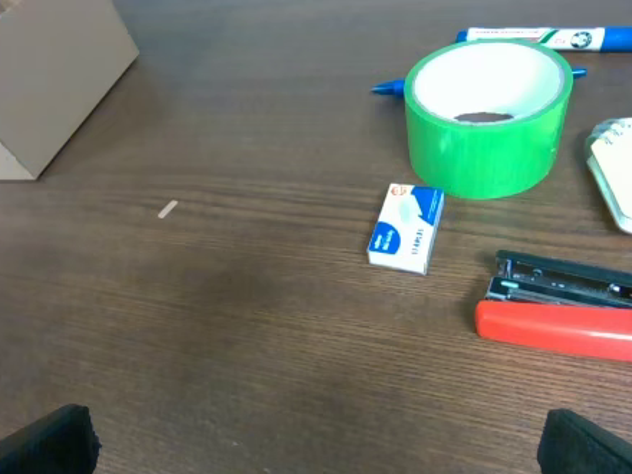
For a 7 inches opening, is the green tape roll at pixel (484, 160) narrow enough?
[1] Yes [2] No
1
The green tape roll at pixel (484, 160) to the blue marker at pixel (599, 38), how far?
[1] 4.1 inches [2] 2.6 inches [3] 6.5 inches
3
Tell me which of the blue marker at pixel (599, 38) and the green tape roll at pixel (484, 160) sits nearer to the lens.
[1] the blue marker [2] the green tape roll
2
